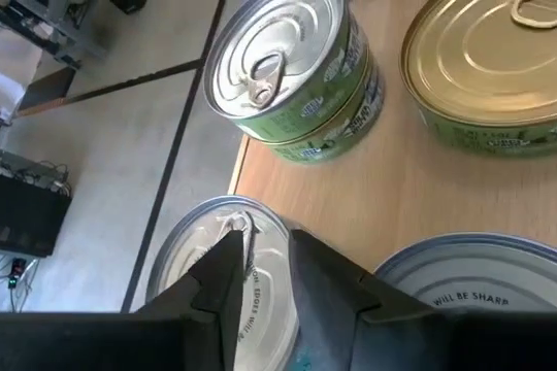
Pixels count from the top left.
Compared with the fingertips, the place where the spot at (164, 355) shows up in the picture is lower.
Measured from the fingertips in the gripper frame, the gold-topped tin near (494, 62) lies 9 cm right, 6 cm up and 4 cm forward.
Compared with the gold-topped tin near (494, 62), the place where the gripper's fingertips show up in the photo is lower.
